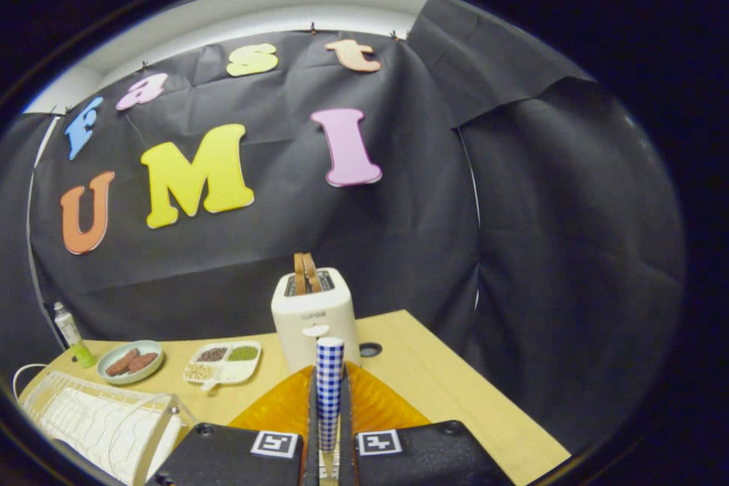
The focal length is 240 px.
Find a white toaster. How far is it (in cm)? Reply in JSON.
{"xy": [313, 318], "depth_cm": 34.6}
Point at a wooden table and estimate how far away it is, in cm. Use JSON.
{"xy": [459, 401], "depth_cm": 29.2}
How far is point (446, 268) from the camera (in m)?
0.74
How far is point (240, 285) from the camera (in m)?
0.67
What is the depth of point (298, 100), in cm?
57.9
